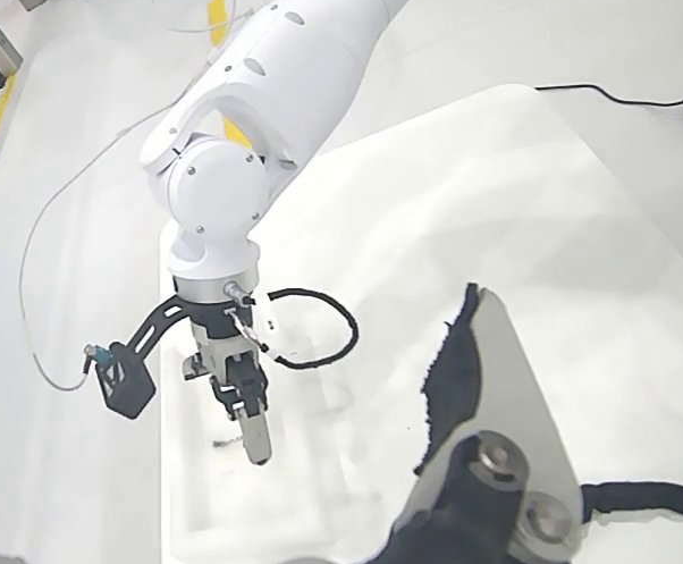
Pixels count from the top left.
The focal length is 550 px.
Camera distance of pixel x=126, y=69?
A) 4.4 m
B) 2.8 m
B
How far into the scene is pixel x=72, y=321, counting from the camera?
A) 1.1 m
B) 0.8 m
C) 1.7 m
C
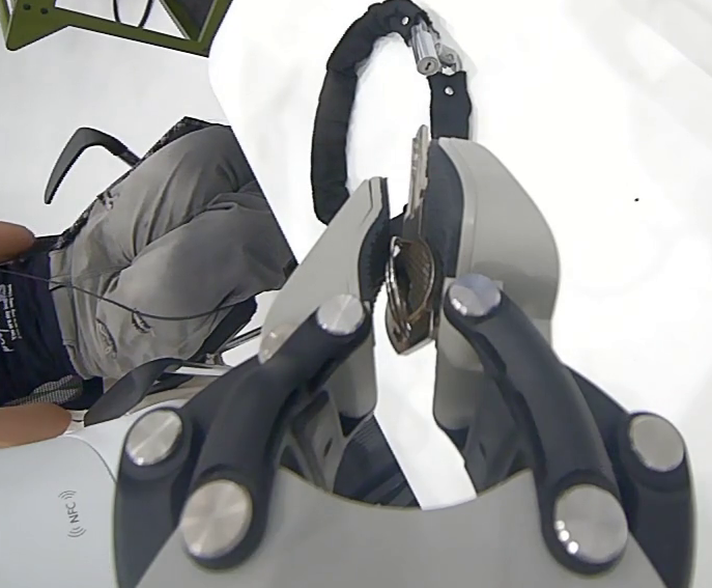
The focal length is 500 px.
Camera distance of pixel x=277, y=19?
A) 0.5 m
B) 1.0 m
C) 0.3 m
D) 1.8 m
A
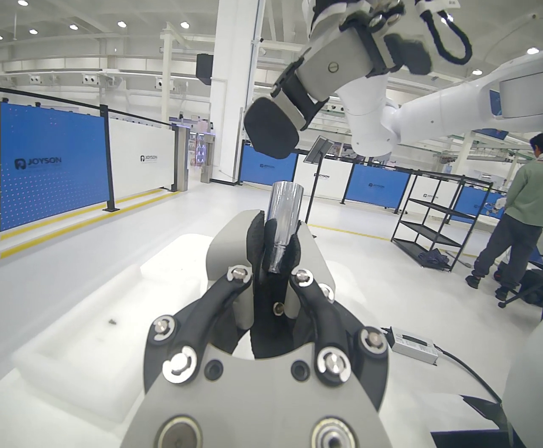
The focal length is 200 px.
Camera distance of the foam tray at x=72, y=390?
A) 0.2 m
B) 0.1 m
A
